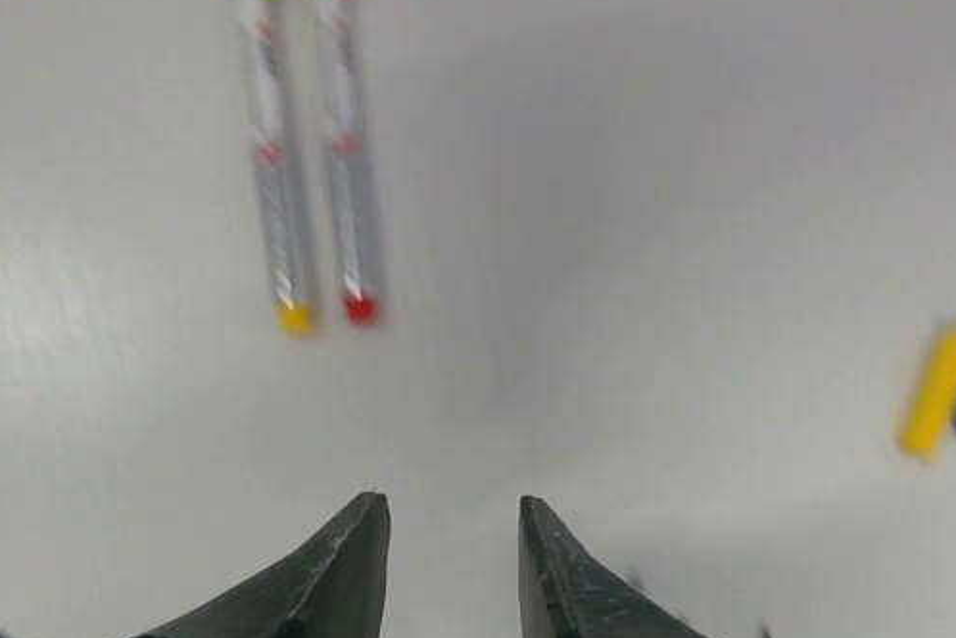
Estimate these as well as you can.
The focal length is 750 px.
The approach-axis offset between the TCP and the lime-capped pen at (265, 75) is 5 in.
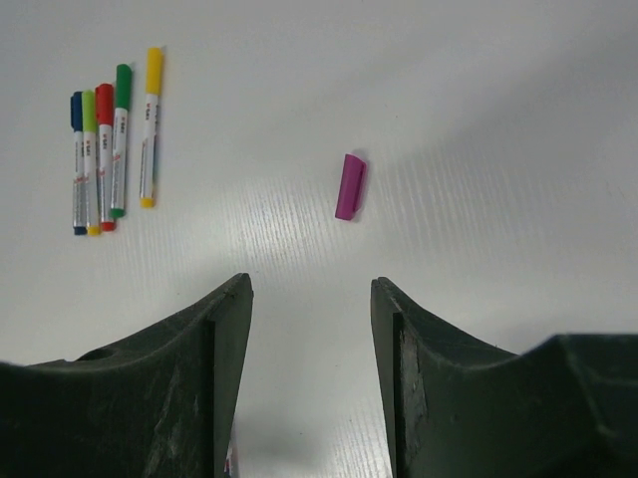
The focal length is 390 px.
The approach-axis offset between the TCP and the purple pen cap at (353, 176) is 4 in.
